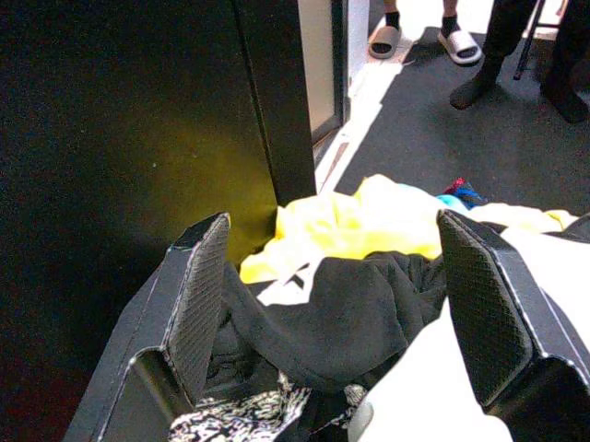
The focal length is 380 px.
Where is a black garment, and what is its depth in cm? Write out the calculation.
Position in the image: (370, 306)
Opposite edges: (239, 333), (437, 316)
Size in pixels = sqrt((437 - 239)**2 + (333 - 316)**2) = 199 px
Physical size ~ 10.9 cm
Depth = focal length * physical size / size in pixels = 380 * 10.9 / 199 = 20.8 cm
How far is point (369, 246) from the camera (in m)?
0.299
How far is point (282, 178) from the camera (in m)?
0.396
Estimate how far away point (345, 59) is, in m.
1.072
